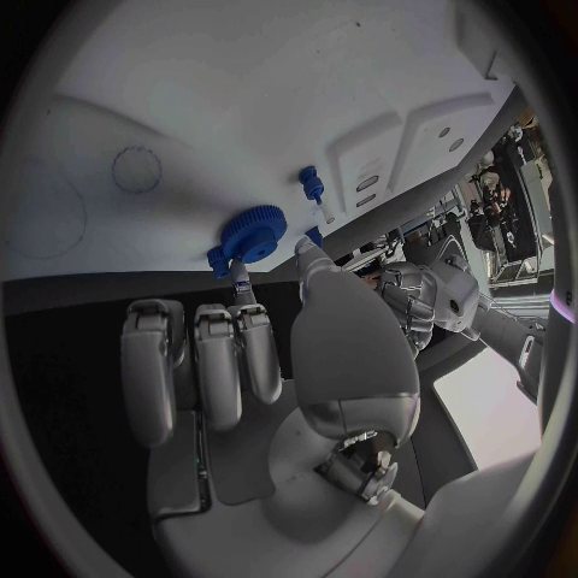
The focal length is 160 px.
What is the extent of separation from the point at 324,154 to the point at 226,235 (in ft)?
0.279

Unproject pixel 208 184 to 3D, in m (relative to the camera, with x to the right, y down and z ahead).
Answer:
(-0.042, -0.046, 0.077)

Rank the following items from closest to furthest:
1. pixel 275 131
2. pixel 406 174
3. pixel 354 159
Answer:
pixel 275 131, pixel 354 159, pixel 406 174

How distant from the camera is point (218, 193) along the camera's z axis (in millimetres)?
86

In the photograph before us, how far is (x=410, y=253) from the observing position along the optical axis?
117.8cm

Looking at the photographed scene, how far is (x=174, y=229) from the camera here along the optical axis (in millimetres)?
91

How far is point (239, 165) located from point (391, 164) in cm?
13.1

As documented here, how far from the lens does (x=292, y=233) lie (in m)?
0.192

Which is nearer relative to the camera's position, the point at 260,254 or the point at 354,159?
the point at 354,159

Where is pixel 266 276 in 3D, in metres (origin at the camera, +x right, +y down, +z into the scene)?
(-0.042, -0.024, 0.375)

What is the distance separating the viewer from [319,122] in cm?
6.7

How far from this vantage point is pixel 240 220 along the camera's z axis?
11.4cm

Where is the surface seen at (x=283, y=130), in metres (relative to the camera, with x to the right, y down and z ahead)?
(0.000, -0.063, 0.066)

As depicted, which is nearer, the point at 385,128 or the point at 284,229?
the point at 385,128

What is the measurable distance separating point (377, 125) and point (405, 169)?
0.276 feet

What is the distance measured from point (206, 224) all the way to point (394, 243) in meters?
1.516

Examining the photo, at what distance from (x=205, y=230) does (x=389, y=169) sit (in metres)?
0.167

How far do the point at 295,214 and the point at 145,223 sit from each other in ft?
0.419

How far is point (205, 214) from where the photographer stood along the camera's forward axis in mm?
96

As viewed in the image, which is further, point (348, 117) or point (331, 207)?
point (331, 207)

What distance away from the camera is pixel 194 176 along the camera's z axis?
6.7 cm

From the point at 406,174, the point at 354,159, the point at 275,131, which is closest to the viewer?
the point at 275,131

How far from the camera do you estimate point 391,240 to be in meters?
1.240
